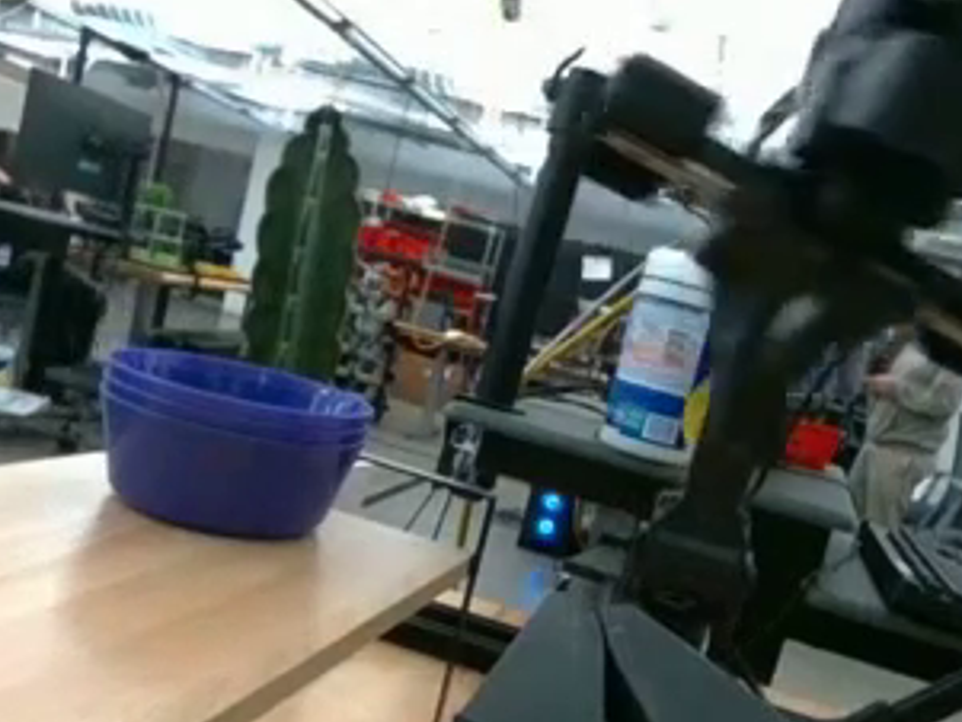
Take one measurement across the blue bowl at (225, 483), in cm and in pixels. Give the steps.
Physical size ≈ 10.0 cm
Opposite edges: (107, 455), (337, 495)
Size in pixels = √((337 − 107)² + (495 − 455)²) = 233 px
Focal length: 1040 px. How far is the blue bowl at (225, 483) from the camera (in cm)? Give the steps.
Distance = focal length × physical size ÷ size in pixels = 1040 × 10.0 ÷ 233 = 44.6 cm
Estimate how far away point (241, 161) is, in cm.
398.6
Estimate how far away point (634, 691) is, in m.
0.08
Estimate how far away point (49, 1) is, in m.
3.84
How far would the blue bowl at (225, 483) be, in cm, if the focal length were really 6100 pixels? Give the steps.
Distance = focal length × physical size ÷ size in pixels = 6100 × 10.0 ÷ 233 = 261.8 cm
